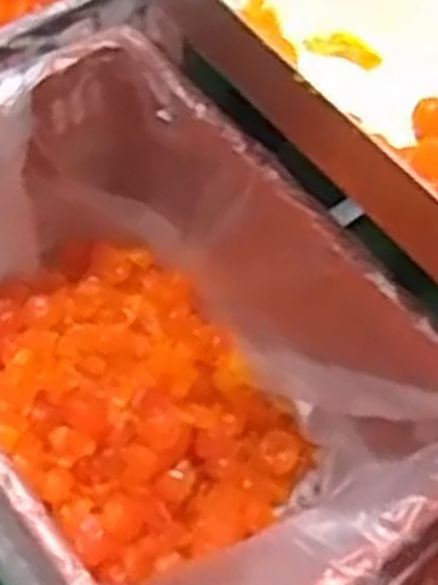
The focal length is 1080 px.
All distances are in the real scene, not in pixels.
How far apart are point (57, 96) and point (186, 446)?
1.034 ft

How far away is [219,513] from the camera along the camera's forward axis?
92.4 cm

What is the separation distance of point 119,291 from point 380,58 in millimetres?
355

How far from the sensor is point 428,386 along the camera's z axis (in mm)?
794

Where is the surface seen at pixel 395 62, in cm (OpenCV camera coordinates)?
(12.3, -16.2, 76.2)

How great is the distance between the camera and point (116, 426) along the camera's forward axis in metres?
0.900

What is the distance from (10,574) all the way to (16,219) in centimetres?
34.2

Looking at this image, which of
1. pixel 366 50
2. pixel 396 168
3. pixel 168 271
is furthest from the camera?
pixel 168 271

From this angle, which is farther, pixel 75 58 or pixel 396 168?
pixel 75 58

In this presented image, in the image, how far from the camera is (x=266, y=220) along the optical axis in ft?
2.786

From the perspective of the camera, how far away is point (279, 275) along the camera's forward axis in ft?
2.856

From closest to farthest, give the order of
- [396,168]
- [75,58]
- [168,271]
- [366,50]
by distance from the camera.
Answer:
1. [396,168]
2. [366,50]
3. [75,58]
4. [168,271]

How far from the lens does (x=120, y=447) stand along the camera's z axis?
903 mm

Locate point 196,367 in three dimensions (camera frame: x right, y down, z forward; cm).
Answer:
(-2.1, 6.5, 96.1)

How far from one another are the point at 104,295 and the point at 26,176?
131 mm

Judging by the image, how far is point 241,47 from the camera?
732 mm

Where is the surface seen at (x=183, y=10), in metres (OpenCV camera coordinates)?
(-0.026, -0.210, 0.791)

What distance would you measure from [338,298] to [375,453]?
0.501 feet

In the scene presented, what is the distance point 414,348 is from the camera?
2.594 feet

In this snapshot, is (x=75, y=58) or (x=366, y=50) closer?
(x=366, y=50)

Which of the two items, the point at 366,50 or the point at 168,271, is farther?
the point at 168,271

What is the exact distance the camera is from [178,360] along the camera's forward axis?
3.117ft

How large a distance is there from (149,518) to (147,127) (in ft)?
1.088
